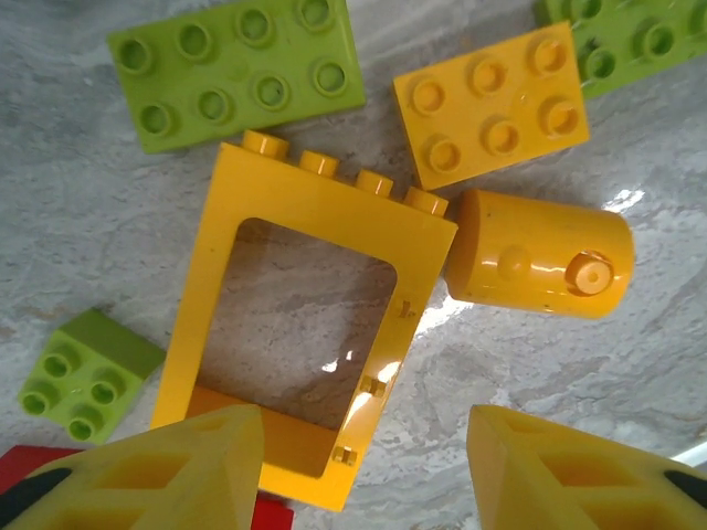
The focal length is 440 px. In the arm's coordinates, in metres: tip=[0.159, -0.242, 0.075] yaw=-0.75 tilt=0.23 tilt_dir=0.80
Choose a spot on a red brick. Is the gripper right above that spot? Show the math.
Red brick: at (22, 457)
Going straight down, the gripper lands at: (364, 367)
Error right in the picture ~ -0.128 m
Error up in the picture ~ -0.050 m
Picture right, in the arm's axes = (cos(yaw), sin(yaw)) = (cos(-0.75), sin(-0.75)) = (0.732, -0.682)
Picture up, in the arm's axes = (-sin(yaw), cos(yaw)) = (0.682, 0.732)
Move = error right * picture right + error up * picture up = -0.128 * (0.732, -0.682) + (-0.050) * (0.682, 0.732) = (-0.128, 0.051) m
New position = tip + move = (0.159, -0.242) + (-0.128, 0.051) = (0.031, -0.191) m
Distance to move = sqrt((-0.128)**2 + 0.051**2) = 0.138 m
Lined up (within 0.02 m)? 0.138 >= 0.02, so no
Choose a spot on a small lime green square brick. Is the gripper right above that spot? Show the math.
Small lime green square brick: at (83, 377)
Going straight down, the gripper lands at: (364, 367)
Error right in the picture ~ -0.089 m
Error up in the picture ~ -0.010 m
Picture right, in the arm's axes = (cos(yaw), sin(yaw)) = (cos(-0.75), sin(-0.75)) = (0.732, -0.682)
Picture up, in the arm's axes = (-sin(yaw), cos(yaw)) = (0.682, 0.732)
Move = error right * picture right + error up * picture up = -0.089 * (0.732, -0.682) + (-0.010) * (0.682, 0.732) = (-0.072, 0.053) m
New position = tip + move = (0.159, -0.242) + (-0.072, 0.053) = (0.087, -0.189) m
Distance to move = sqrt((-0.072)**2 + 0.053**2) = 0.089 m
Lined up (within 0.02 m)? 0.089 >= 0.02, so no
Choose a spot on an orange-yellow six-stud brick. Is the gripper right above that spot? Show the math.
Orange-yellow six-stud brick: at (492, 105)
Going straight down, the gripper lands at: (364, 367)
Error right in the picture ~ 0.035 m
Error up in the picture ~ 0.071 m
Picture right, in the arm's axes = (cos(yaw), sin(yaw)) = (cos(-0.75), sin(-0.75)) = (0.732, -0.682)
Picture up, in the arm's axes = (-sin(yaw), cos(yaw)) = (0.682, 0.732)
Move = error right * picture right + error up * picture up = 0.035 * (0.732, -0.682) + 0.071 * (0.682, 0.732) = (0.074, 0.028) m
New position = tip + move = (0.159, -0.242) + (0.074, 0.028) = (0.233, -0.214) m
Distance to move = sqrt(0.074**2 + 0.028**2) = 0.079 m
Lined up (within 0.02 m)? 0.079 >= 0.02, so no
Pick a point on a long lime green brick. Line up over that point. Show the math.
Long lime green brick: at (238, 72)
Going straight down, the gripper lands at: (364, 367)
Error right in the picture ~ -0.033 m
Error up in the picture ~ 0.080 m
Picture right, in the arm's axes = (cos(yaw), sin(yaw)) = (cos(-0.75), sin(-0.75)) = (0.732, -0.682)
Picture up, in the arm's axes = (-sin(yaw), cos(yaw)) = (0.682, 0.732)
Move = error right * picture right + error up * picture up = -0.033 * (0.732, -0.682) + 0.080 * (0.682, 0.732) = (0.030, 0.081) m
New position = tip + move = (0.159, -0.242) + (0.030, 0.081) = (0.189, -0.161) m
Distance to move = sqrt(0.030**2 + 0.081**2) = 0.086 m
Already lined up (within 0.02 m)? 0.086 >= 0.02, so no
